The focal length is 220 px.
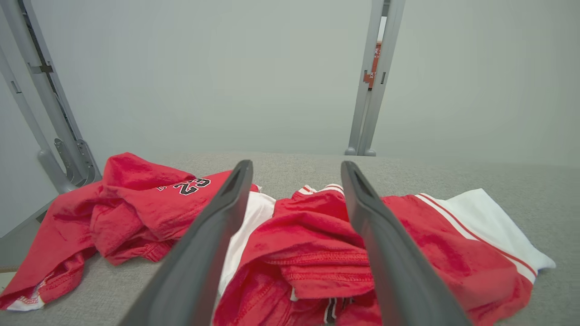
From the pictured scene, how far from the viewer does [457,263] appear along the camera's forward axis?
8.70 inches

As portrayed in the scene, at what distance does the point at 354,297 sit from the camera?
173 millimetres

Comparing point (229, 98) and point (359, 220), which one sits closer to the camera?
point (359, 220)

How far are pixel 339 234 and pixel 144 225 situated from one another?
0.664 feet

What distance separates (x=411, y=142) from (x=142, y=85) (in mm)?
910

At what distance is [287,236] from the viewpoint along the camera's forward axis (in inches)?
7.74

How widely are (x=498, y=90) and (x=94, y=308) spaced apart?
3.329 feet

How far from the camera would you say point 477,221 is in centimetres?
28.4

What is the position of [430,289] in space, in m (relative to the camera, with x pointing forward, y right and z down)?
(0.053, 0.034, 0.033)

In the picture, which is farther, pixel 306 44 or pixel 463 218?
pixel 306 44

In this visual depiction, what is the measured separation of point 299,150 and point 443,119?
1.593 ft

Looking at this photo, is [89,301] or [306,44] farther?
[306,44]

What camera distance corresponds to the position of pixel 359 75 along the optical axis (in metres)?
0.668

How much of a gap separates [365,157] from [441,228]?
0.729 ft

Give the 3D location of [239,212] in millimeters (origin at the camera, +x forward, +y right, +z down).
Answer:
(85, -19, 22)

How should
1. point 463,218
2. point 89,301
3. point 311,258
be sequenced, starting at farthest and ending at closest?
point 463,218, point 89,301, point 311,258

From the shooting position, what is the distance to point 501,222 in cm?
27.8

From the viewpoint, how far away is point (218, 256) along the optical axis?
0.225ft

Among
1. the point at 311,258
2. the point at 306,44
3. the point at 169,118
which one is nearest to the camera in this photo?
the point at 311,258

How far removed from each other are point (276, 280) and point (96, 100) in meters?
0.889

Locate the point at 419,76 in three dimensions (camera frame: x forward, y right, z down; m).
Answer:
(0.655, 0.385, -0.236)

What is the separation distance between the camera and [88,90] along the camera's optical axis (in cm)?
70.3

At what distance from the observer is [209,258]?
0.063 metres
